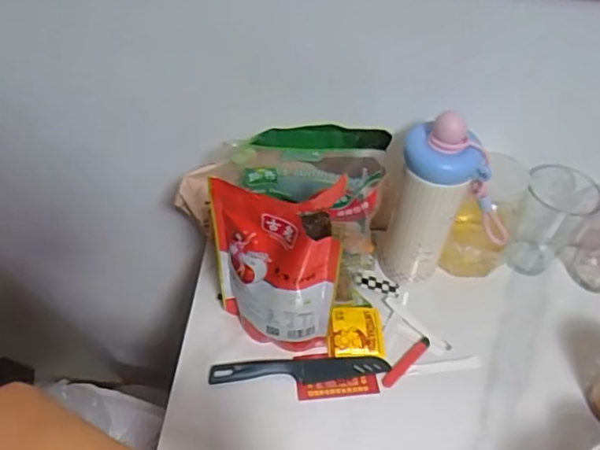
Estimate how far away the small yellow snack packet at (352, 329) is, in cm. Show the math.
Endpoints: (327, 335), (383, 335)
Real size: about 6.5 cm
Apparent size = 383 - 327 = 56 px
Focal length: about 550 px
Distance = focal length * real size / apparent size = 550 * 6.5 / 56 = 63.8 cm
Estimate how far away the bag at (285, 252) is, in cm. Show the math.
Endpoints: (211, 177), (324, 344)
Real size: about 20.9 cm
Apparent size = sqrt((324 - 211)^2 + (344 - 177)^2) = 202 px
Distance = focal length * real size / apparent size = 550 * 20.9 / 202 = 56.9 cm
